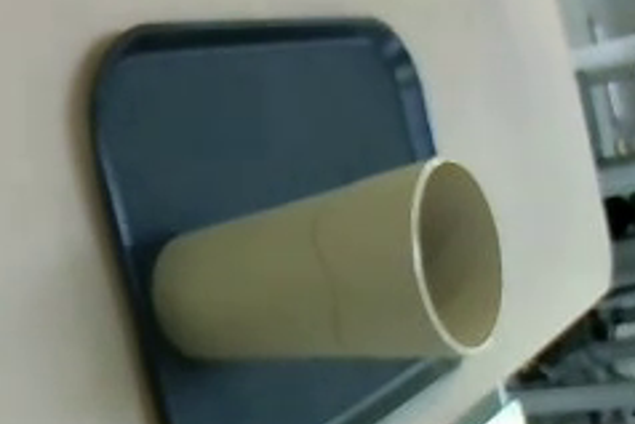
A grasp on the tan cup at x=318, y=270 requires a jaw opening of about 7.4 centimeters.
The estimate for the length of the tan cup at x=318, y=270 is 16.6 centimeters.
